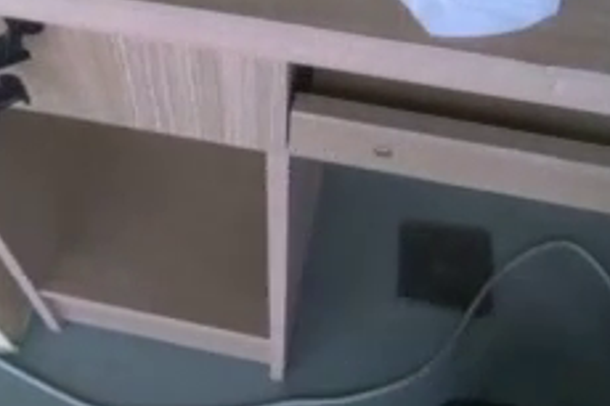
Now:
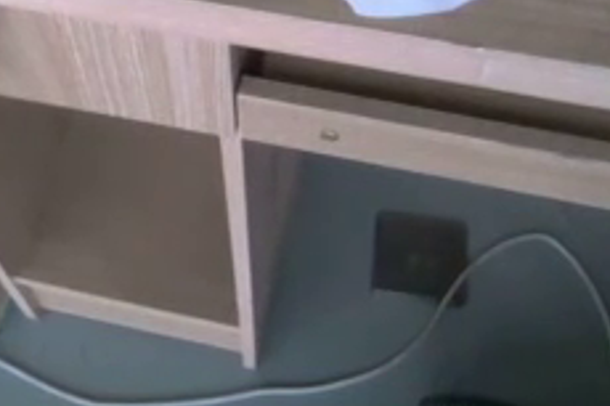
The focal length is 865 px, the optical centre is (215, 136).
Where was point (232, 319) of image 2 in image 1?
[262, 331]
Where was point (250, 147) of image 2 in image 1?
[297, 162]
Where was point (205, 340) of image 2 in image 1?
[233, 352]
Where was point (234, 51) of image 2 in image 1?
[291, 69]
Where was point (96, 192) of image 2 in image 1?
[121, 203]
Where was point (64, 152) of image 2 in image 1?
[88, 163]
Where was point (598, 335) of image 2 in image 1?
out of view
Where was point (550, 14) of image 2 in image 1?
out of view
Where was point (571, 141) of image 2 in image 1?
out of view
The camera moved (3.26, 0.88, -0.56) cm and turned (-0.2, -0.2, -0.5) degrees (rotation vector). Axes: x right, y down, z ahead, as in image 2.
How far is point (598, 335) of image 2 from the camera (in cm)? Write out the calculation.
Match in image 1: out of view, so can't triangulate
Estimated depth ≈ 104.2 cm
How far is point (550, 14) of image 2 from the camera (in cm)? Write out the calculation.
Match in image 1: out of view, so can't triangulate
Estimated depth ≈ 40.1 cm
